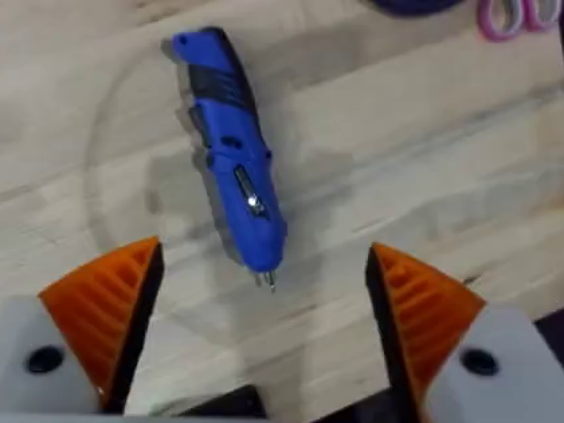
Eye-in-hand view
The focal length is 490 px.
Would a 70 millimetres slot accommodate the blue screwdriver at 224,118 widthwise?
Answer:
Yes
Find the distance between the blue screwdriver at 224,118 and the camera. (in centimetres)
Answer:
38.8 centimetres
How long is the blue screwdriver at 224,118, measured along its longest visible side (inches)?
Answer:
7.9 inches
